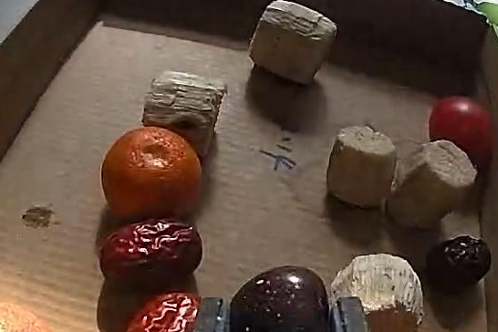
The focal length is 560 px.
- In a mirror-image copy of the picture, is the wrinkled dark red date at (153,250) farther right than the red fruit at (457,122)?
- yes
- To slide the wrinkled dark red date toward the red fruit at (457,122), which way do I push it, right or left, from the camera's view?
- right
